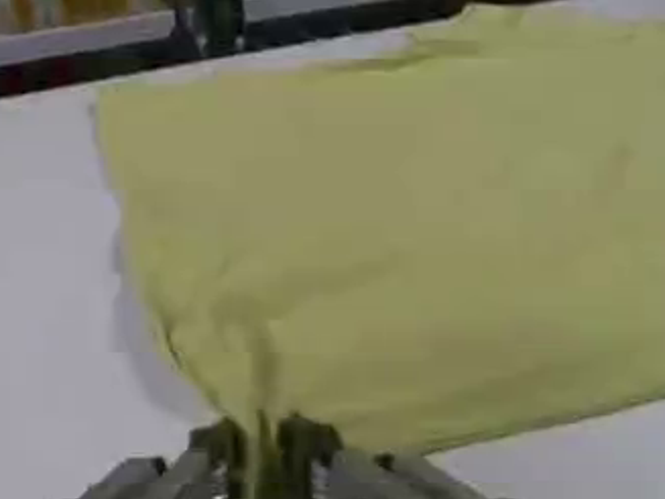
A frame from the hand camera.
pixel 59,436 distance to camera	21.3 cm
depth reading for pixel 57,379	23.4 cm
range to pixel 78,414	22.2 cm
camera range to pixel 19,324	25.5 cm
depth to pixel 659,445	22.3 cm
which nearer pixel 617,493 or pixel 76,304	pixel 617,493
